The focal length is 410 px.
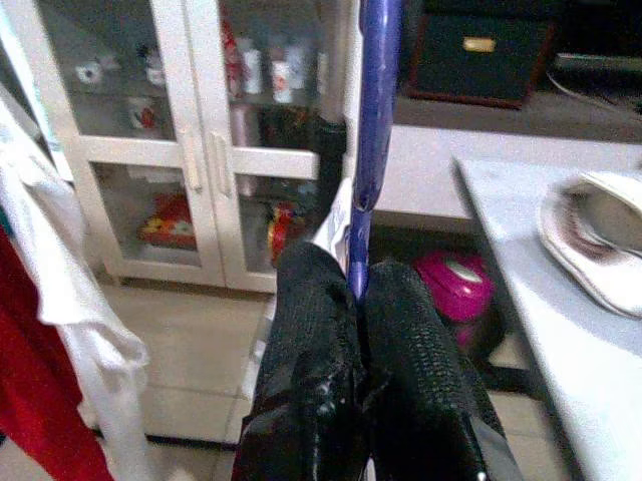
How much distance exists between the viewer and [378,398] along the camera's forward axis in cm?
6.1

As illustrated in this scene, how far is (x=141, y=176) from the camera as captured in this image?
1.081m

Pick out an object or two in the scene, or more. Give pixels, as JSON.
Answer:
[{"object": "purple hanger", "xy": [373, 131]}]

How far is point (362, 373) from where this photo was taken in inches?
2.42

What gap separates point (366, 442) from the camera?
0.060m

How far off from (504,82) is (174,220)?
3.069 feet

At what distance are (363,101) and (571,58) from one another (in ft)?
3.642

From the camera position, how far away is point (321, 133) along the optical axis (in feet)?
1.150

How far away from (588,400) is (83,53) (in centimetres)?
111.6

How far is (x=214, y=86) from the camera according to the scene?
2.819 feet

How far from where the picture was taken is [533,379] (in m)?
0.226

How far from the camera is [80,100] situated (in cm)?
94.5

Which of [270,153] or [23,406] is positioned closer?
[23,406]

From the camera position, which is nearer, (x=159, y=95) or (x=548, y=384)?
(x=548, y=384)

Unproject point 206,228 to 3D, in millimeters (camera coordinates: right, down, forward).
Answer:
(-301, -17, 1078)

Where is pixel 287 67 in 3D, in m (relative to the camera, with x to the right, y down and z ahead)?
(-0.069, -0.364, 0.878)

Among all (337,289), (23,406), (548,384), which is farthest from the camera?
(23,406)

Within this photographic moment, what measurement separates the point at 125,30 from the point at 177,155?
296mm
